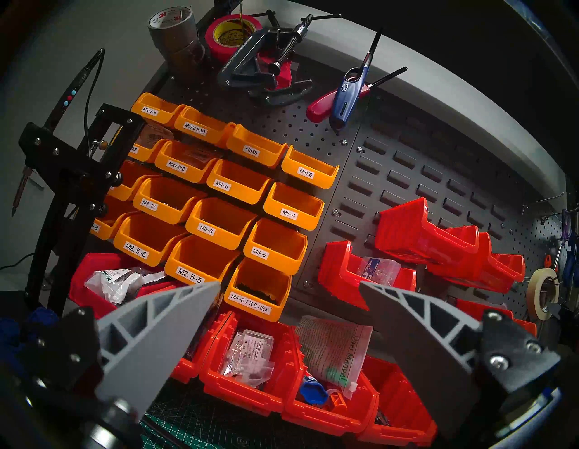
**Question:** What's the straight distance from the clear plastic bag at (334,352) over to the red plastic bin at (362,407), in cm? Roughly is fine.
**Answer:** 8 centimeters

